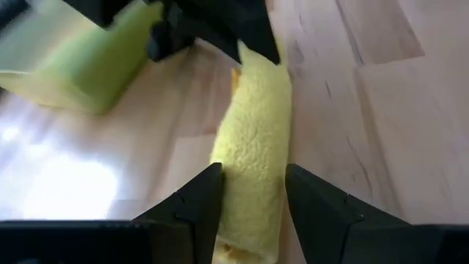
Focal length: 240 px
Determine the lateral and vertical displacement of the end effector required to align it with the yellow towel at (251, 142) in the end effector's frame. Measure in meters.
Jog 0.003m left and 0.012m up.
How far is it, along the gripper's heading, from the fingertips to the yellow towel at (251, 142), in meters?
0.012m in the pointing direction.
